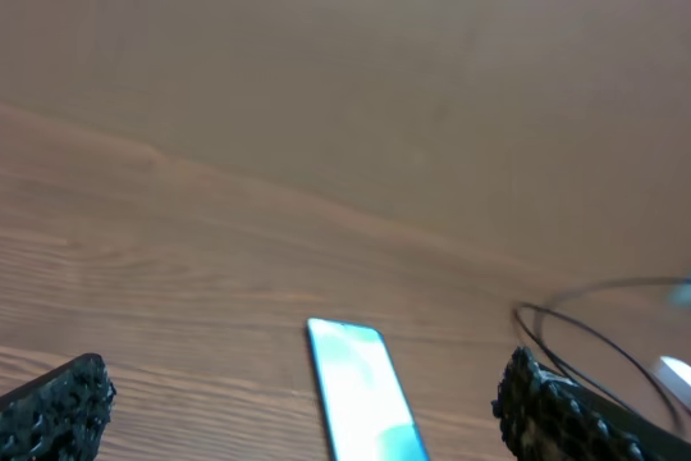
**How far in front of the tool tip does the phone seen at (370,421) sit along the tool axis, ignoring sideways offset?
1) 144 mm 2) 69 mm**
1

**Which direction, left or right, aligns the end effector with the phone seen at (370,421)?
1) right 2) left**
1

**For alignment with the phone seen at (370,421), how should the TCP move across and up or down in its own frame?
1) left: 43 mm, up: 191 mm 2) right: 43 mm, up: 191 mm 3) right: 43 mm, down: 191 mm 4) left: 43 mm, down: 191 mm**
3

